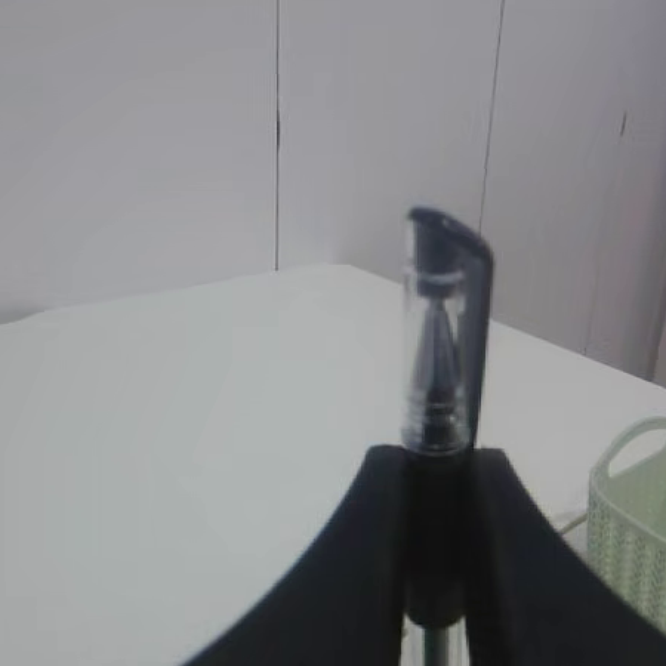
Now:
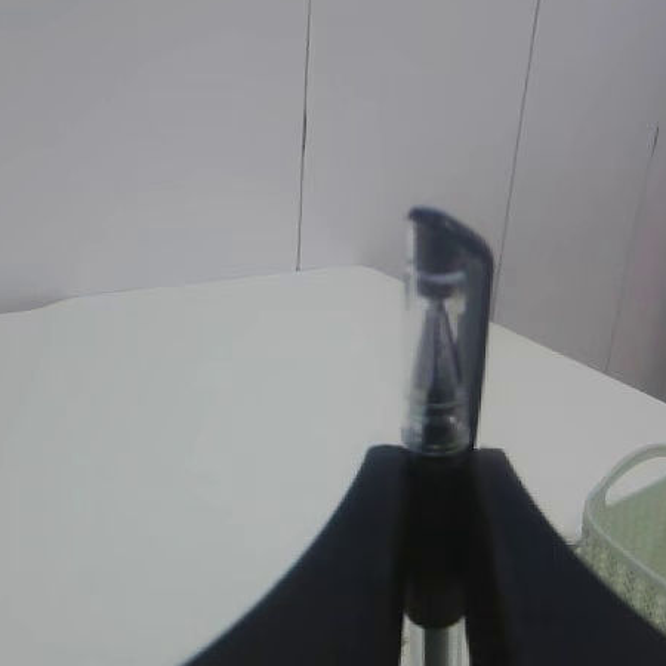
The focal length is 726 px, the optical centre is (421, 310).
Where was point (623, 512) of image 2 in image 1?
[626, 485]
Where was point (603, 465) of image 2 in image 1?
[597, 443]
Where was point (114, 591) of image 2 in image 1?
[129, 597]
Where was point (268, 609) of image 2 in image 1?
on the gripper
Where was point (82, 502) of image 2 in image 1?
[86, 512]
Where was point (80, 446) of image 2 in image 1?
[78, 457]
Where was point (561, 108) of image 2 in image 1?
[529, 97]
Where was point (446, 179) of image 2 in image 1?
[420, 173]
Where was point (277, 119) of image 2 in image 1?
[250, 120]
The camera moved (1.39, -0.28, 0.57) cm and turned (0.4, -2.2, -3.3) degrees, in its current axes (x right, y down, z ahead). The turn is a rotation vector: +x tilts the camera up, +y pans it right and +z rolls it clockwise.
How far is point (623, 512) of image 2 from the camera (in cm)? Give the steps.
Same point in image 1: (626, 485)
Lens distortion: small
Without the rotation = (626, 485) rotated by (-0.4, 2.2, 3.3) degrees = (646, 505)
Parallax in x = 646 - 623 = 23 px
Pixels from centre = 646 - 421 = 225 px
Depth = (focal length * move right - pixels from centre * move ahead) / parallax = (726 * 1.39 - 225 * 0.57) / 23 = (1009.14 - 128.25) / 23 = 880.89 / 23 = 38.3 cm
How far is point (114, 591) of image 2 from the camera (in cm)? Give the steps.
Same point in image 1: (129, 597)
Lens distortion: small
Without the rotation = (129, 597) rotated by (-0.4, 2.2, 3.3) degrees = (144, 582)
Parallax in x = 144 - 114 = 30 px
Pixels from centre = 144 - 421 = -277 px
Depth = (focal length * move right - pixels from centre * move ahead) / parallax = (726 * 1.39 - (-277) * 0.57) / 30 = (1009.14 - (-157.89)) / 30 = 1167.03 / 30 = 38.9 cm
